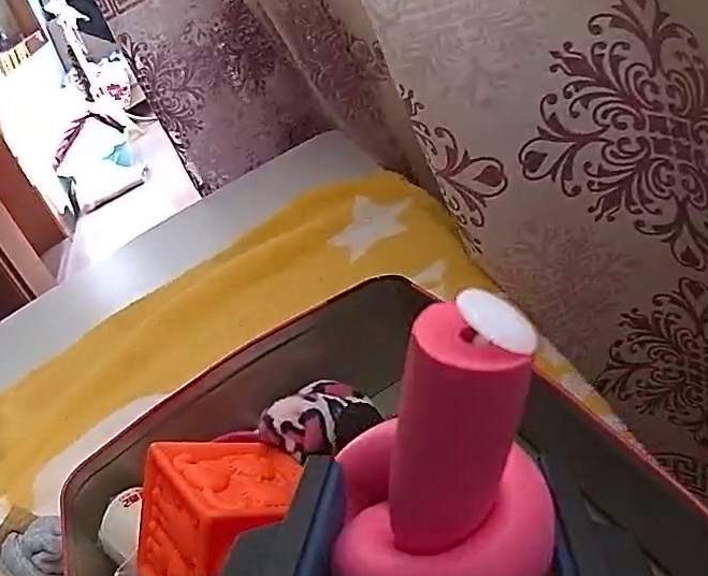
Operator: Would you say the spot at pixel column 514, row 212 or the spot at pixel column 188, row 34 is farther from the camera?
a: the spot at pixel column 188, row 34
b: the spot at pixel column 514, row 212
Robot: a
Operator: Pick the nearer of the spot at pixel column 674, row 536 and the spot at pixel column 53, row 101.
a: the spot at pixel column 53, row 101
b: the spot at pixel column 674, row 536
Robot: b
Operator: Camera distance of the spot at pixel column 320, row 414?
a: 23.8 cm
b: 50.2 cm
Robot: a
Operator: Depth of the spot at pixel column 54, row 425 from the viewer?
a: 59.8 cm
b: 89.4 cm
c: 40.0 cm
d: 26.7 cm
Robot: c
